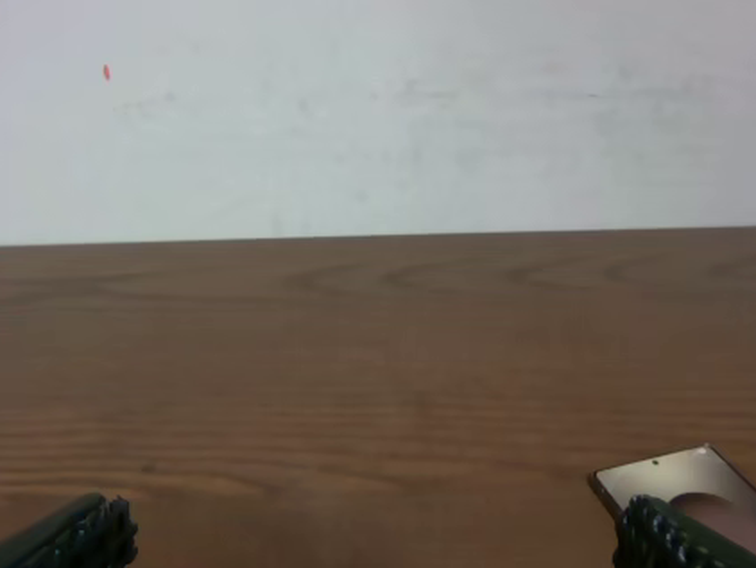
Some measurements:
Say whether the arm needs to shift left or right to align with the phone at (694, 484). Right
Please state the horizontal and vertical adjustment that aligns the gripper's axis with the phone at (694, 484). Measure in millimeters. Right: 171 mm; down: 142 mm
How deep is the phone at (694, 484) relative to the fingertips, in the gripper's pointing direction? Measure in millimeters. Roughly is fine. 170 mm
